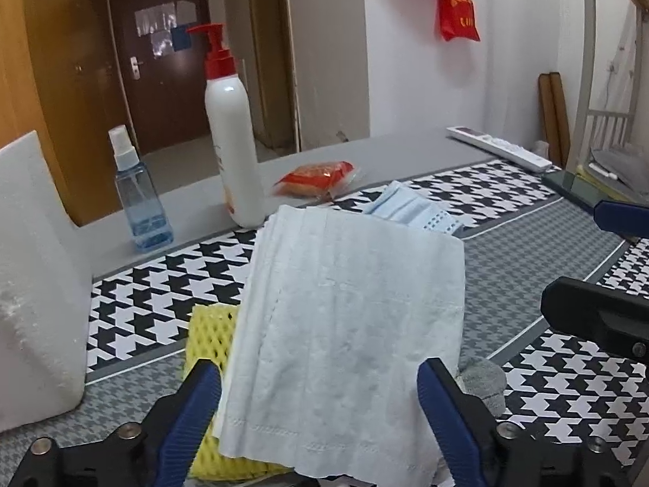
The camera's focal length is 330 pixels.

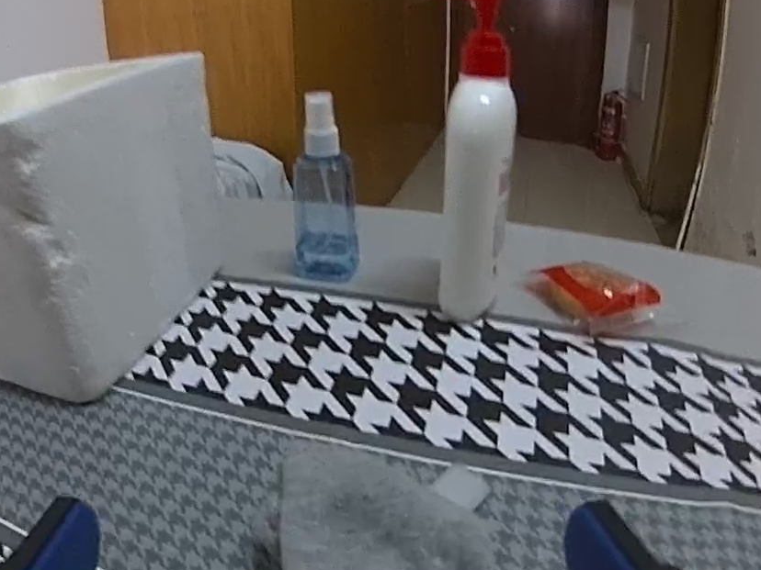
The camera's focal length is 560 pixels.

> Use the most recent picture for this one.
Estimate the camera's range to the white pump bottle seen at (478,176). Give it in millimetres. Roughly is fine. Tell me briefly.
The depth is 292 millimetres.
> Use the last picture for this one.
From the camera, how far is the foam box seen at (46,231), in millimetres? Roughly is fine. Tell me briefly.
Approximately 233 millimetres.
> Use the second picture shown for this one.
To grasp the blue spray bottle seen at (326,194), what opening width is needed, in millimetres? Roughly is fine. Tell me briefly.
Looks like 40 millimetres.
